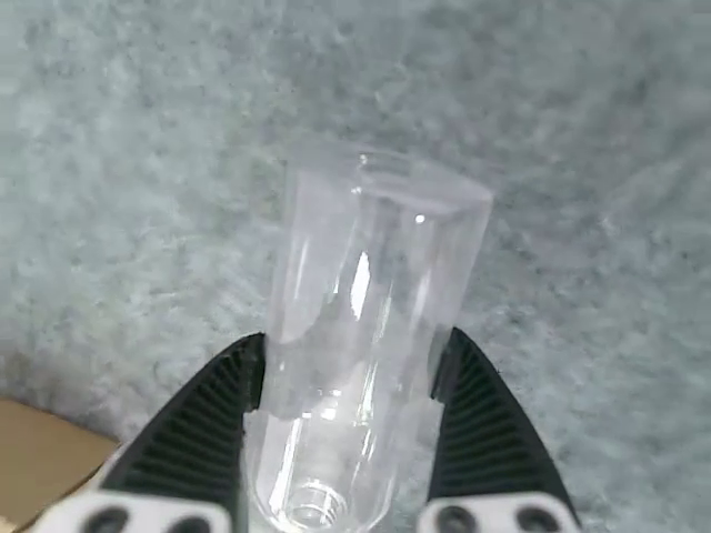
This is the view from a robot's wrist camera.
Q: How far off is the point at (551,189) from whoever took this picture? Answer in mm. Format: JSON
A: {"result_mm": 138}
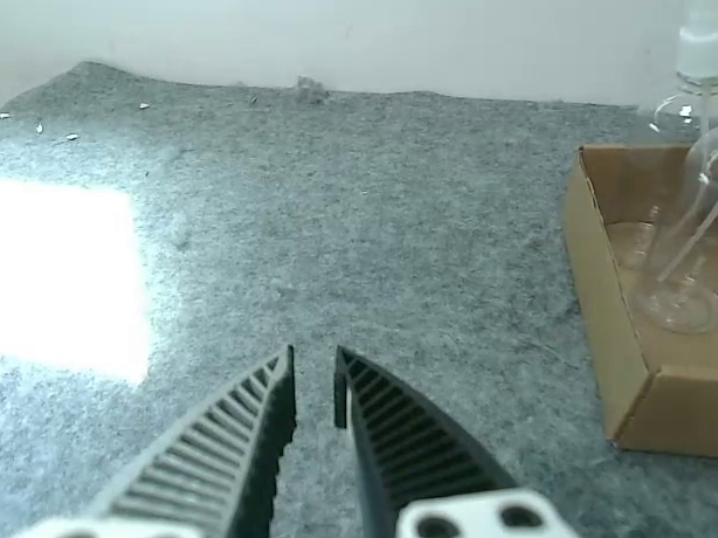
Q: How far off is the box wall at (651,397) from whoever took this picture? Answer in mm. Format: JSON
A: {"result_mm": 191}
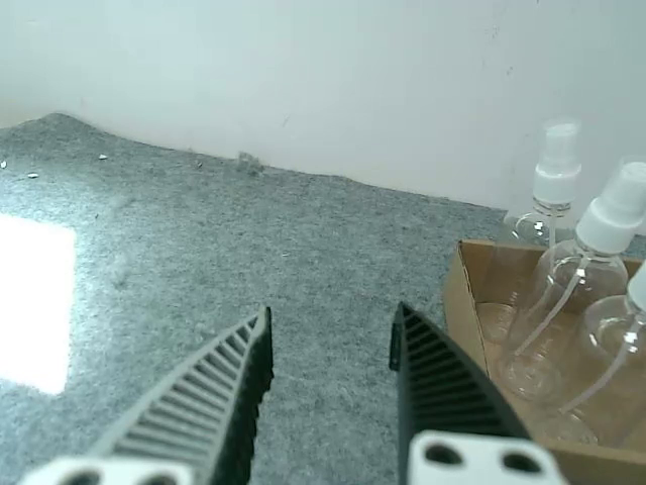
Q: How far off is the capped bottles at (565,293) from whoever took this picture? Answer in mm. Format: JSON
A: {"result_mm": 236}
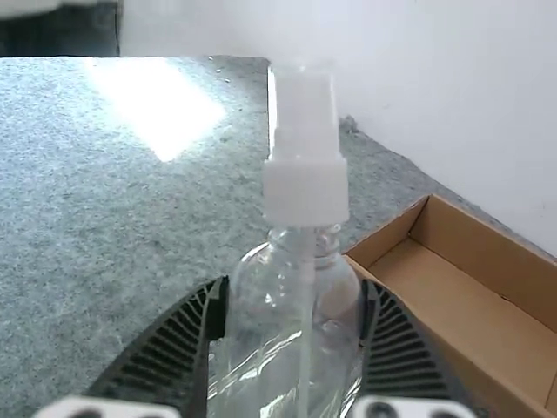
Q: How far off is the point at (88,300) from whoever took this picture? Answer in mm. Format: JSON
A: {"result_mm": 251}
